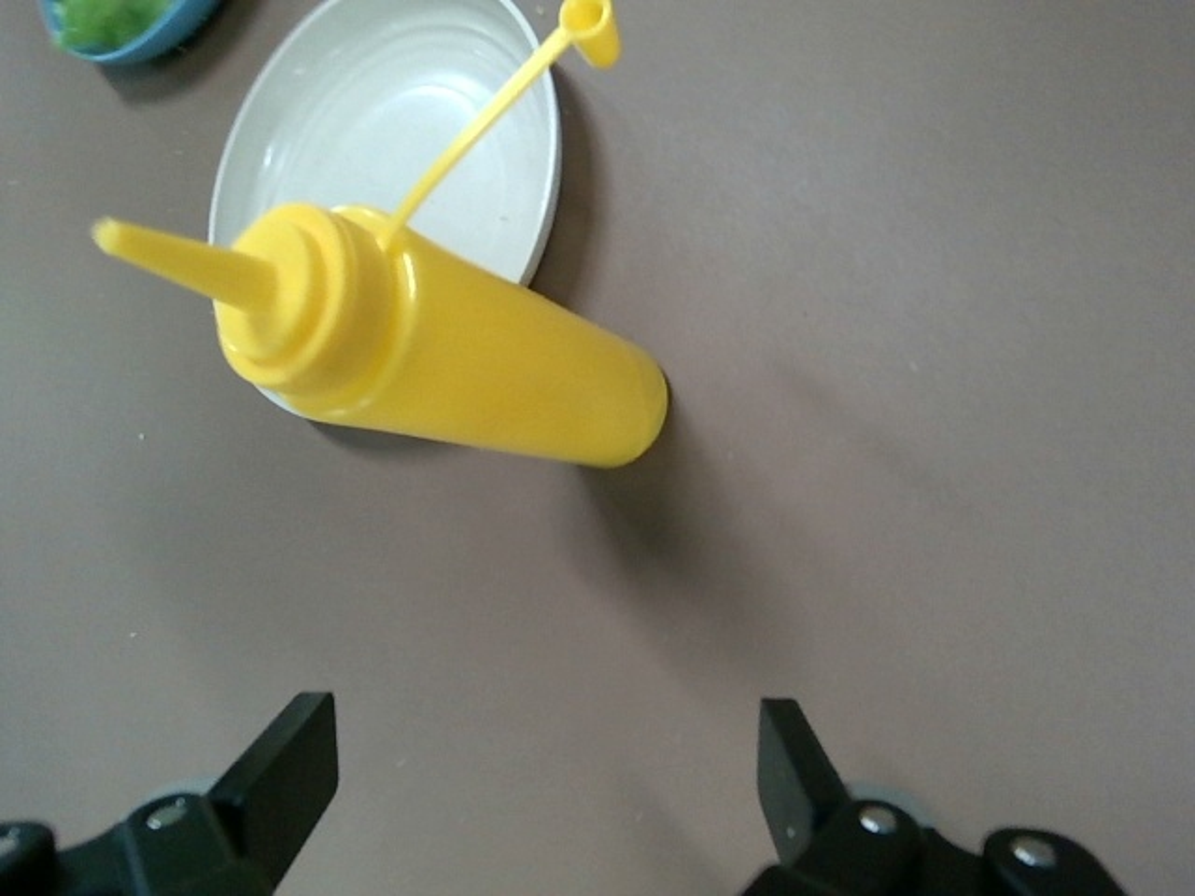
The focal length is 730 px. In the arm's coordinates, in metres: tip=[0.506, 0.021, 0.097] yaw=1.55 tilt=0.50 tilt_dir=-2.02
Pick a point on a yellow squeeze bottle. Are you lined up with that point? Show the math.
Yellow squeeze bottle: pixel (355, 318)
Spot straight below the gripper: (693, 643)
Offset right in the picture: about -0.015 m
Offset up in the picture: about 0.083 m
Picture right, in the arm's axes = (cos(yaw), sin(yaw)) = (cos(1.55), sin(1.55)) = (0.021, 1.000)
Picture up, in the arm's axes = (-sin(yaw), cos(yaw)) = (-1.000, 0.021)
Move = offset right * picture right + offset up * picture up = -0.015 * (0.021, 1.000) + 0.083 * (-1.000, 0.021) = (-0.083, -0.013) m
Goal = tip + move = (0.506, 0.021) + (-0.083, -0.013) = (0.423, 0.008) m
Length of the move = sqrt((-0.083)^2 + (-0.013)^2) = 0.084 m
Lined up (within 0.02 m)? 0.084 >= 0.02, so no
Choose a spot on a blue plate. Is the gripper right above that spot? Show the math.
Blue plate: pixel (142, 47)
Spot straight below the gripper: (693, 643)
Offset right in the picture: about -0.310 m
Offset up in the picture: about 0.308 m
Picture right, in the arm's axes = (cos(yaw), sin(yaw)) = (cos(1.55), sin(1.55)) = (0.021, 1.000)
Picture up, in the arm's axes = (-sin(yaw), cos(yaw)) = (-1.000, 0.021)
Move = offset right * picture right + offset up * picture up = -0.310 * (0.021, 1.000) + 0.308 * (-1.000, 0.021) = (-0.315, -0.304) m
Goal = tip + move = (0.506, 0.021) + (-0.315, -0.304) = (0.191, -0.283) m
Length of the move = sqrt((-0.315)^2 + (-0.304)^2) = 0.438 m
Lined up (within 0.02 m)? 0.438 >= 0.02, so no
